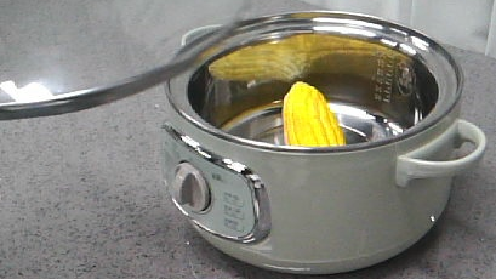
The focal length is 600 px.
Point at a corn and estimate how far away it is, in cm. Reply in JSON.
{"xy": [311, 125], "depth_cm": 49.5}
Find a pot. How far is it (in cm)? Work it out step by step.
Location: (313, 210)
Edges: (164, 143), (485, 143)
Apparent span = 485 - 164 = 321 px
Real span ~ 23.5 cm
Distance from the camera = focal length * real span / apparent span = 600 * 23.5 / 321 = 43.9 cm
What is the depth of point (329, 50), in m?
0.567
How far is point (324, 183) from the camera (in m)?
0.404
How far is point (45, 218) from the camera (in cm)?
54.9
